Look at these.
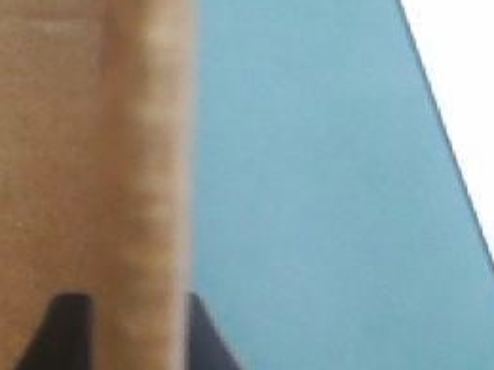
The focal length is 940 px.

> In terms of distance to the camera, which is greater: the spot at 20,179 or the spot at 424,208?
The spot at 424,208.
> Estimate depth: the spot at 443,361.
36.3 centimetres.
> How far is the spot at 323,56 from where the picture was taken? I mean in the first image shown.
37.9 centimetres.
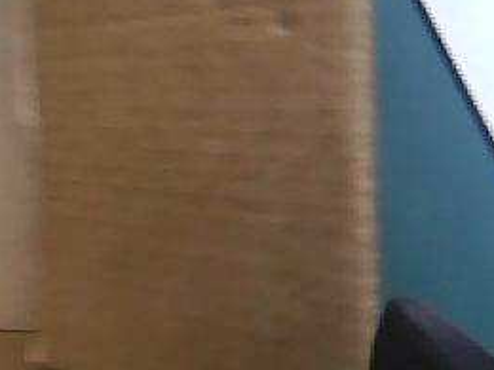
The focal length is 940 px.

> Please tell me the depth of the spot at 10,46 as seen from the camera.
26.7 centimetres.
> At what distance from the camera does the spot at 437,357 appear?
10.6 centimetres.
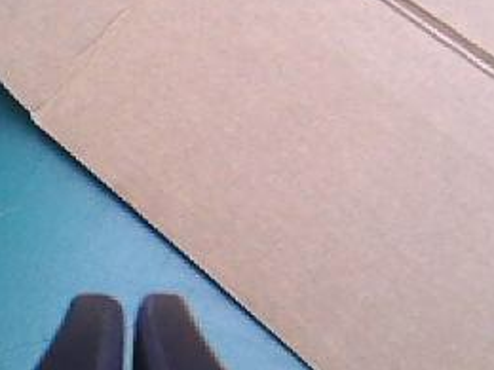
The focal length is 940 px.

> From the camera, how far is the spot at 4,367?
26.9 centimetres.
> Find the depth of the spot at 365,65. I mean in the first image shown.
38.0 centimetres.
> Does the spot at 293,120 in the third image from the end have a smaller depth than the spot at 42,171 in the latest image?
No.
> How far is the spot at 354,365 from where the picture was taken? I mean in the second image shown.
17.1 centimetres.
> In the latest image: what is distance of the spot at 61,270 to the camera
28.0 centimetres.
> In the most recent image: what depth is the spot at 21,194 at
28.8 centimetres.
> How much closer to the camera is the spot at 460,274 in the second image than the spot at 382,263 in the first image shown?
9.7 centimetres.
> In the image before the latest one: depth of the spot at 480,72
26.9 centimetres.
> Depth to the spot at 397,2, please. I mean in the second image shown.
26.7 centimetres.
